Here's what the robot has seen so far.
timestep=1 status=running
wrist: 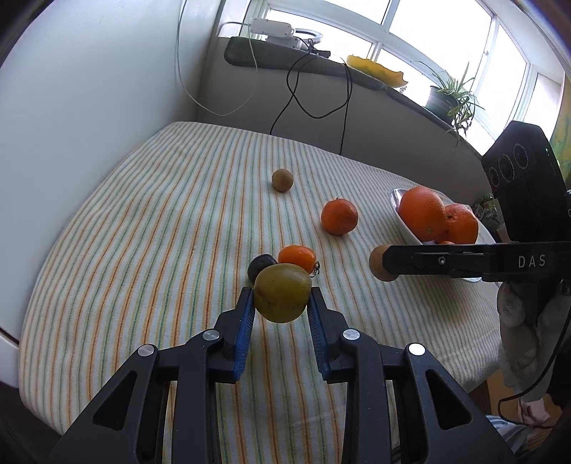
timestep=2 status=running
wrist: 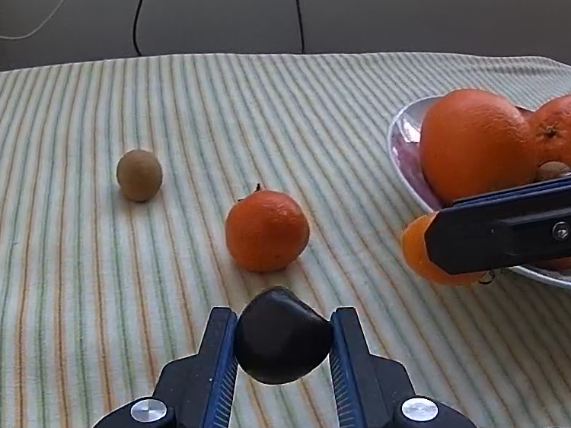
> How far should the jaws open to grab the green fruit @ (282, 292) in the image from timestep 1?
28 mm
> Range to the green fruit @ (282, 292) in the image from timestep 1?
101 mm
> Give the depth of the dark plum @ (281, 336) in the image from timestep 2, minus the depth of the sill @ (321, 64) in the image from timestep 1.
-299 mm
